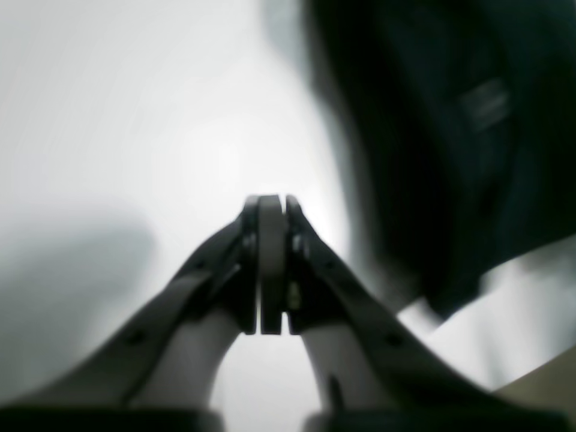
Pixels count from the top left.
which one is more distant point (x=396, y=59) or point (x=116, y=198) Point (x=396, y=59), it's more distant.
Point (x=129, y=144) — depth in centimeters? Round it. I'd say 16 cm.
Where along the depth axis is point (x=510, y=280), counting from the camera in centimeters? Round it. It's about 23 cm away.
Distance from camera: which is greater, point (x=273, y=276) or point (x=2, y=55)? Point (x=2, y=55).
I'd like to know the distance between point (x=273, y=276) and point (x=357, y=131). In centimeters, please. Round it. Best guess: 14 cm.
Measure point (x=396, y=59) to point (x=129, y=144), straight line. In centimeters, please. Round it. Around 16 cm.
